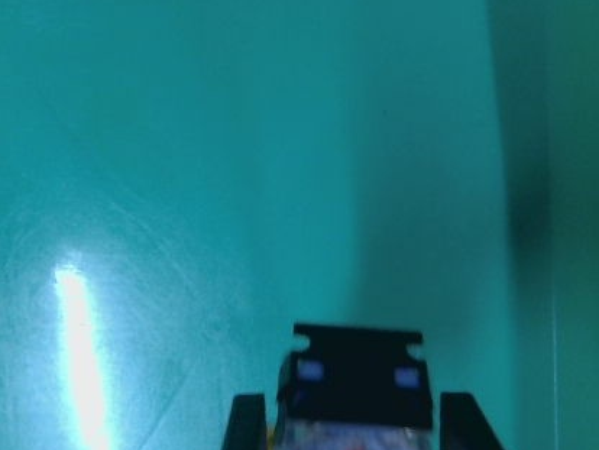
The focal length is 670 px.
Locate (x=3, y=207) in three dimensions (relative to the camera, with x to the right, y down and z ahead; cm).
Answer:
(-9.7, -0.6, 22.0)

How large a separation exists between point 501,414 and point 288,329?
0.07 m

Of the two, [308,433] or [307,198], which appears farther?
[307,198]

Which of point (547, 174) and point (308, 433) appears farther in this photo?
point (547, 174)

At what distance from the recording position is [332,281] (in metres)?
0.21

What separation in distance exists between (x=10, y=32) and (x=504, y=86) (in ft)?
0.52

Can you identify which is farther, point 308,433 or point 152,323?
point 152,323

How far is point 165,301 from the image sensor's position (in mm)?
219

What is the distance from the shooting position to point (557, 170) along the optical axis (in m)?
0.20

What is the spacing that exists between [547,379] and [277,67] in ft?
0.43

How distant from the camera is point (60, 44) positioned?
213mm

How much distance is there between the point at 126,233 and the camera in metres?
0.22

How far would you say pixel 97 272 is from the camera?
0.721ft

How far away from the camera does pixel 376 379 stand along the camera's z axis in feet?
0.47

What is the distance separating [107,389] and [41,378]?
0.02 m

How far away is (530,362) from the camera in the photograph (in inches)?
8.34

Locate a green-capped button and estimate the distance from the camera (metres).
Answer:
(350, 437), 0.136 metres

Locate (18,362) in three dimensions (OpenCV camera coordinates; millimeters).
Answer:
(-93, 45, 225)
